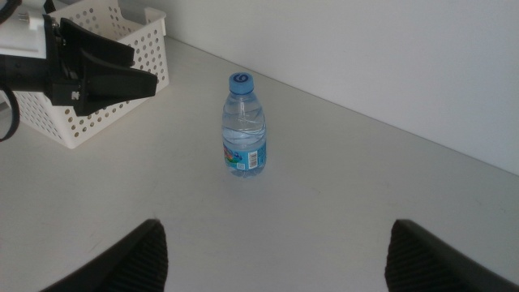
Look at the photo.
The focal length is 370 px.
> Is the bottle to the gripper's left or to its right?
left
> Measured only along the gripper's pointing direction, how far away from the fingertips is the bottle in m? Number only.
0.361
